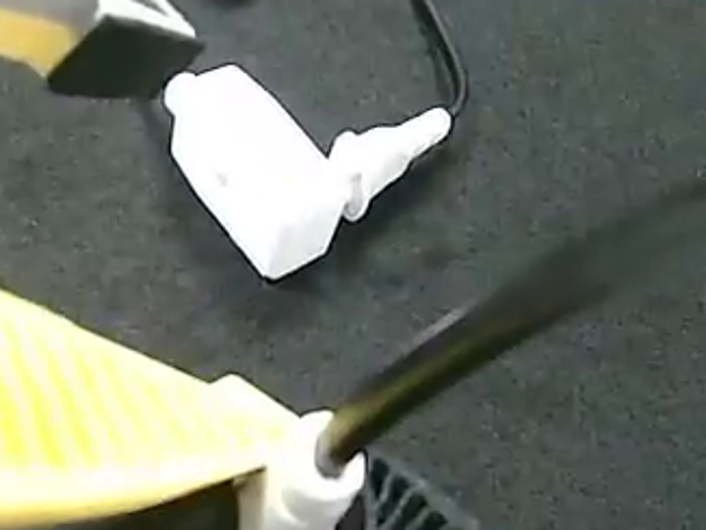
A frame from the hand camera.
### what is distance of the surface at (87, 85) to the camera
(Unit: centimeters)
10.9 centimeters

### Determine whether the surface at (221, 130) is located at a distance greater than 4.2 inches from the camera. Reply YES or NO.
YES

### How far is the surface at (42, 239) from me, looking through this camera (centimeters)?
24.8 centimeters

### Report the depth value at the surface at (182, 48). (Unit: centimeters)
10.8 centimeters

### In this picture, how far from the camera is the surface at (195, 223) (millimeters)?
260 millimeters

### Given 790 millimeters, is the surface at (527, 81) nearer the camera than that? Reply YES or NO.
YES

